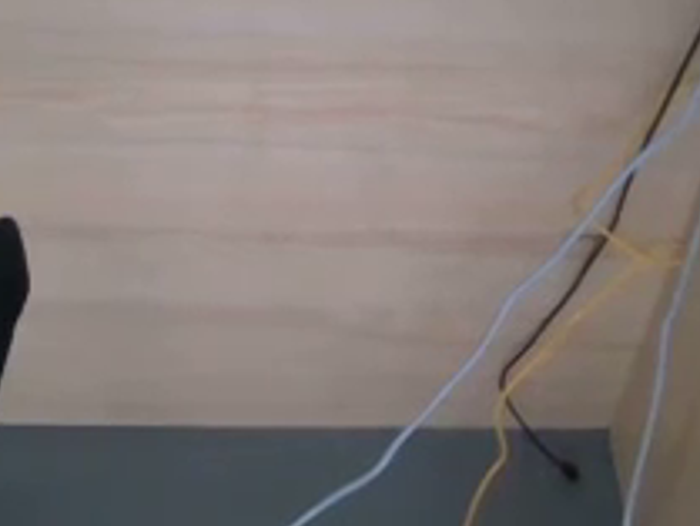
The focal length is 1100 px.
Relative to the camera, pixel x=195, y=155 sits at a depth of 41 inches.
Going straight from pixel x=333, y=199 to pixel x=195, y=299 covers 8 inches.
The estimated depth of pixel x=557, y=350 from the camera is 48 inches.
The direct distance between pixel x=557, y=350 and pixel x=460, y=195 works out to 10 inches.
